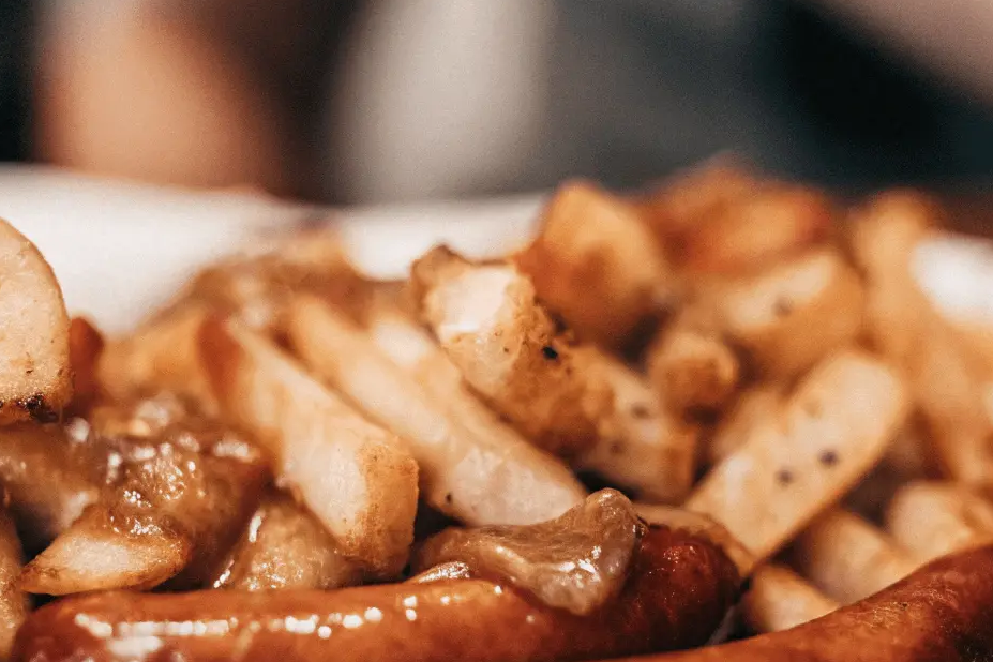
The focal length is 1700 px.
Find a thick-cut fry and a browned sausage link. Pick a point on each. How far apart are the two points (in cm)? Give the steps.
Thick-cut fry: pixel (426, 426), depth ≈ 28.6 cm
Browned sausage link: pixel (340, 650), depth ≈ 24.7 cm
Gap across the image ≈ 3.6 cm
Depth gap = 28.6 - 24.7 = 3.9 cm
Total distance = √(gap across the image² + depth gap²) = √(3.6² + 3.9²) = 5.3 cm
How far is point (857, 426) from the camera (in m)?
0.308
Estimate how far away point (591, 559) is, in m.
0.258
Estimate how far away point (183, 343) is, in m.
0.307
